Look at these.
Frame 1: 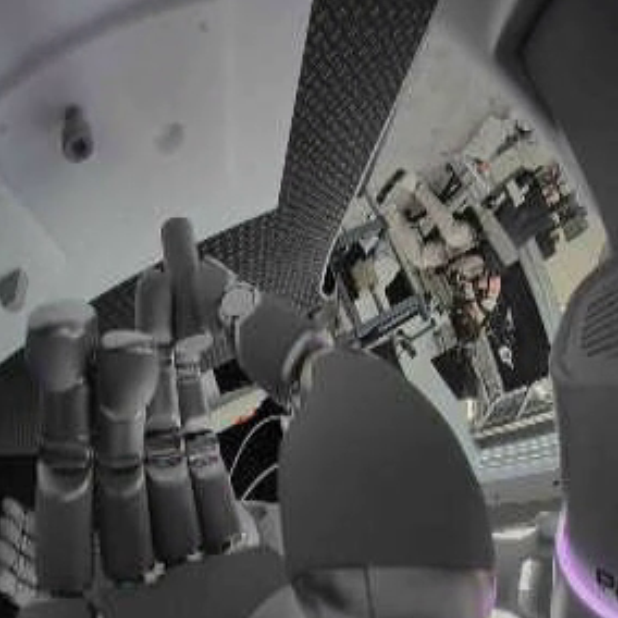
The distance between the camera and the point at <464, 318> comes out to 2.56 metres.
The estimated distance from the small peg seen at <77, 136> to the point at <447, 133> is 2.29 metres.
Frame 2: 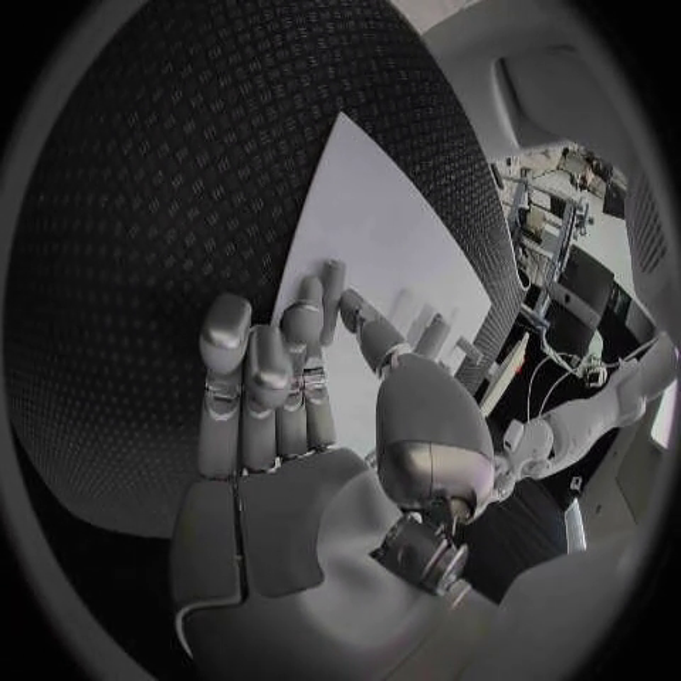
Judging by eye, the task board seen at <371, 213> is 0.12 metres from the camera.
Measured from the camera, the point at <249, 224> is 0.10 metres away.
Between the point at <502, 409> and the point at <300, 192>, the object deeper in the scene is the point at <502, 409>.
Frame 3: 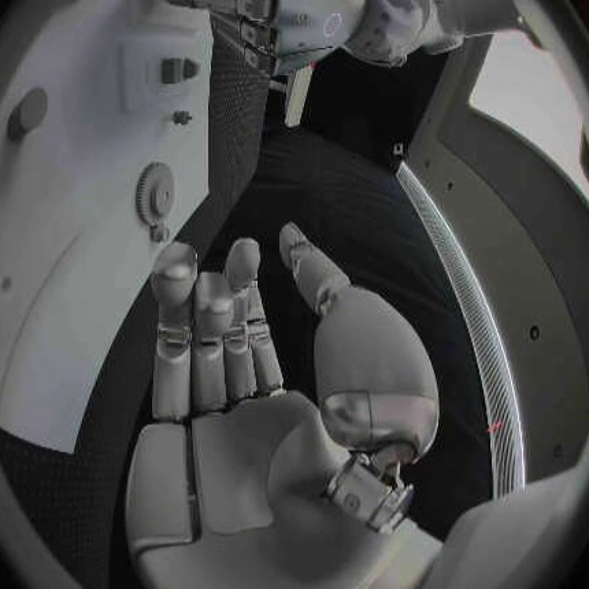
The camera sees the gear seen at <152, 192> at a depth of 0.16 metres.
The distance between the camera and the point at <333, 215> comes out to 1.26 metres.
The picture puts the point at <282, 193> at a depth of 1.23 metres.
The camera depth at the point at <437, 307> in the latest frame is 1.10 metres.
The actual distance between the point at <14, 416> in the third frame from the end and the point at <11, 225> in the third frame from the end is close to 0.31 metres.
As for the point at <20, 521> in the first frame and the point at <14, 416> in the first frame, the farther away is the point at <14, 416> in the first frame.
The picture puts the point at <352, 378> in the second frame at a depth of 0.19 metres.
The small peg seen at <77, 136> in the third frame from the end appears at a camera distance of 0.09 metres.
